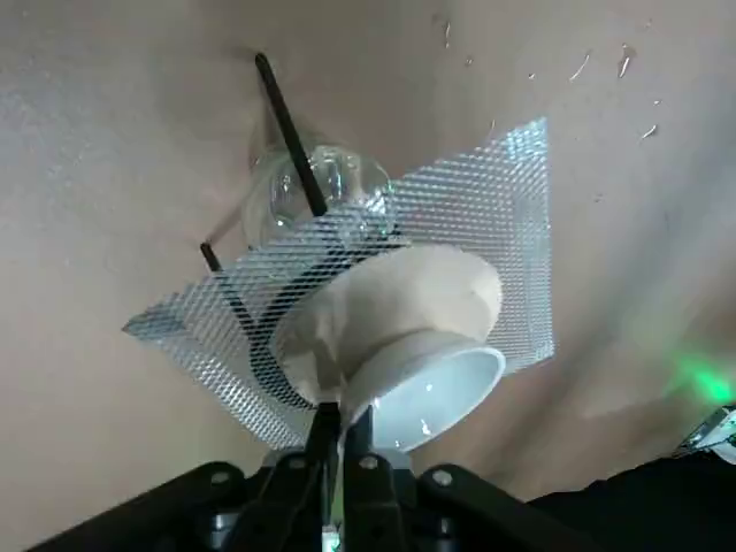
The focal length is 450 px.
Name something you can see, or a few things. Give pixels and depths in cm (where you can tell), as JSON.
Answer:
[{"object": "rounded clear glass vessel", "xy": [286, 189]}, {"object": "black-legged tripod", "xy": [286, 127], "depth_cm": 17.9}, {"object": "white crucible", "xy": [396, 322], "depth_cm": 14.5}]

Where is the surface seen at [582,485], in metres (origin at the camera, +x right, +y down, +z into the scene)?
(0.438, 0.420, 0.911)

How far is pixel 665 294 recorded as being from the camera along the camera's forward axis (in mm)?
496

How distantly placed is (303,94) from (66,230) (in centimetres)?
13.9

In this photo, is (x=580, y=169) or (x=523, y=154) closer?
(x=523, y=154)

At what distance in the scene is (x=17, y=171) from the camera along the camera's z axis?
0.201m

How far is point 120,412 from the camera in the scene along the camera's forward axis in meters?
0.320

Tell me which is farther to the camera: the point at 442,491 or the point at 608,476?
the point at 608,476

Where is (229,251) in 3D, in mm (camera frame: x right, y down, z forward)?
(-84, -19, 266)

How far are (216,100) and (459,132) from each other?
0.139m

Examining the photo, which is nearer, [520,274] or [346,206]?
[346,206]

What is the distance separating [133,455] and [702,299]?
2.078 ft

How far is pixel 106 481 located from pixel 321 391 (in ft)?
1.027

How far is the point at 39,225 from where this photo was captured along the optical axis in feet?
0.719

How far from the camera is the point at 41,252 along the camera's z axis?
228 mm

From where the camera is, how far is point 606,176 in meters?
0.338

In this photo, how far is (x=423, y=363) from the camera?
13.3cm

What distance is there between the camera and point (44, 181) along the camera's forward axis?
20.7 centimetres
